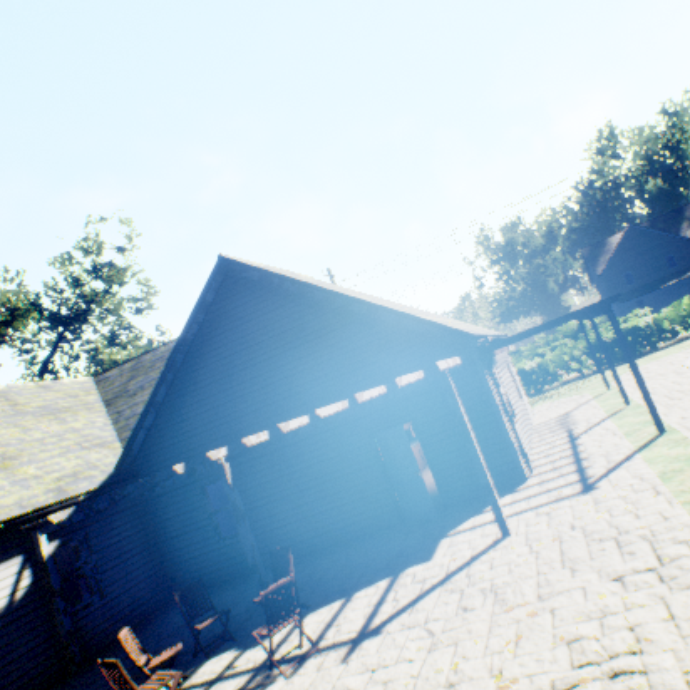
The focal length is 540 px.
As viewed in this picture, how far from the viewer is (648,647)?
185 inches

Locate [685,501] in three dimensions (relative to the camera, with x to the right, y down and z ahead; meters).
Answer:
(4.92, 2.26, 7.30)

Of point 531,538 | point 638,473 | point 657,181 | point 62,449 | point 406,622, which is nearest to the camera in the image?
point 406,622

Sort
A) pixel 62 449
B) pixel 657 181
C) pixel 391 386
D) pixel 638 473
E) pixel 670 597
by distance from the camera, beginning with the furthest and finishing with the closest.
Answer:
pixel 657 181 → pixel 62 449 → pixel 391 386 → pixel 638 473 → pixel 670 597

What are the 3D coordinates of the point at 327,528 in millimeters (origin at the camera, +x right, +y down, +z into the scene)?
(-341, 4536, 13749)

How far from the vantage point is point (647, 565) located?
240 inches

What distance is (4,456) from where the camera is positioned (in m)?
14.7

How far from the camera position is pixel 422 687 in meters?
5.78

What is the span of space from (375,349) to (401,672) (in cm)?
782

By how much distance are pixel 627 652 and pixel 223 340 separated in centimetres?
1183

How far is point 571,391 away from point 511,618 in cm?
1986

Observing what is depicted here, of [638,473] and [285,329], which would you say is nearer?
[638,473]

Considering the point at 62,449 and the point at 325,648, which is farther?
the point at 62,449

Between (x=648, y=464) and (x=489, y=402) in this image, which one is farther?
(x=489, y=402)

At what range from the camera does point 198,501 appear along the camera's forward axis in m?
15.0

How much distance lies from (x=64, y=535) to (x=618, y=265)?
62093mm

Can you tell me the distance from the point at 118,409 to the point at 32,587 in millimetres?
7496

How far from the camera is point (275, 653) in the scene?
8478 millimetres

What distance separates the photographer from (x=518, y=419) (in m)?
15.3

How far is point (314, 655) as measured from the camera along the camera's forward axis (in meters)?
7.80

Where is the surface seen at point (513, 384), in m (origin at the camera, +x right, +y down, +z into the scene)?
(5.98, 1.37, 18.33)

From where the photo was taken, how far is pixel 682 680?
4141 millimetres

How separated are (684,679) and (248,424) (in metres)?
11.6
